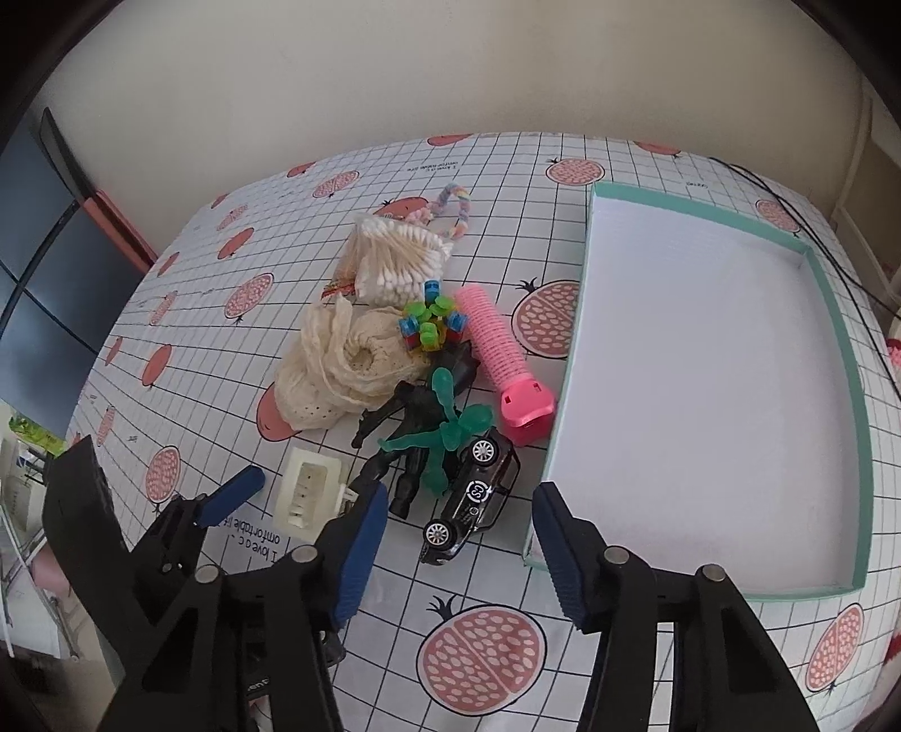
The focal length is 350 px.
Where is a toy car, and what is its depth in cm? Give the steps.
Location: (489, 463)
Opposite edges: (440, 565), (504, 436)
Size in the image = √((504 - 440)² + (565 - 436)²) = 144 px
Physical size ≈ 6.8 cm
Distance = focal length × physical size / size in the image = 350 × 6.8 / 144 = 16.5 cm
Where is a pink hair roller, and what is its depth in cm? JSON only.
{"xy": [527, 402], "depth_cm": 17.0}
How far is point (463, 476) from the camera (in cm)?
15.8
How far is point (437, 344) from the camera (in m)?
0.200
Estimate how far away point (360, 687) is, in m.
0.142
